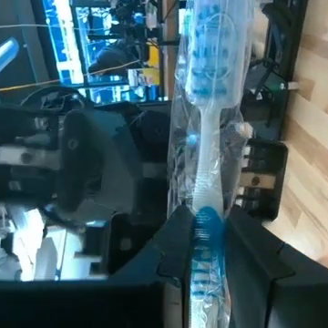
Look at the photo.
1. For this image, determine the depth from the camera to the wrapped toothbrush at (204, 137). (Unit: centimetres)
10.4 centimetres.
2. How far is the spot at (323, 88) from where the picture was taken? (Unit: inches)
15.5 inches.
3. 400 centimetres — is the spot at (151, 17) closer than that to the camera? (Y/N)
Y.
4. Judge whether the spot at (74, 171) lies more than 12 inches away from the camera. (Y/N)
N.
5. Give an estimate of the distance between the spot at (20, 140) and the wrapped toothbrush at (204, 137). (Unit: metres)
0.115 metres.
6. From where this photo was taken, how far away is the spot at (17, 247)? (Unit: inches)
152.2 inches.
